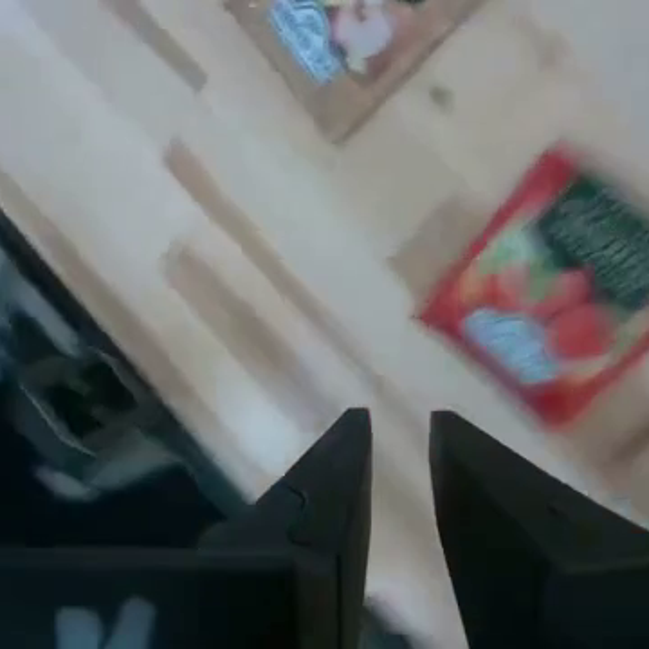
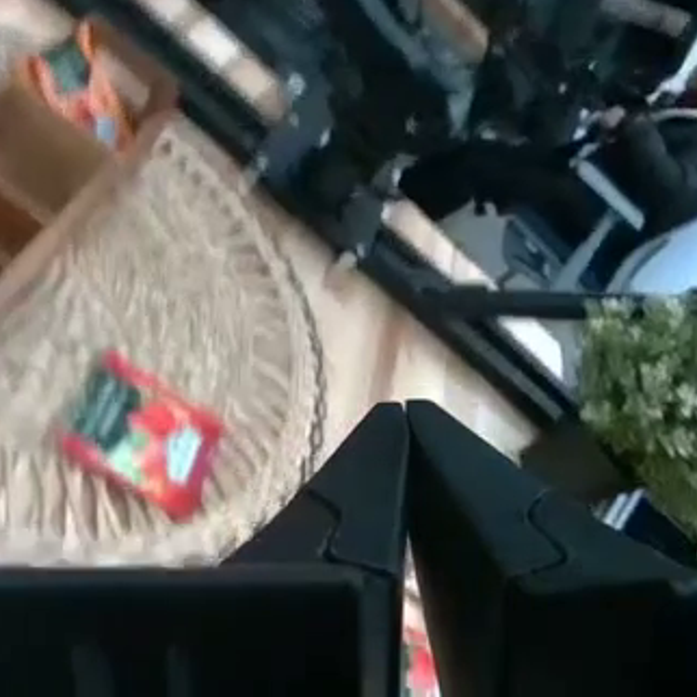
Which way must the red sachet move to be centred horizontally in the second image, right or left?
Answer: right
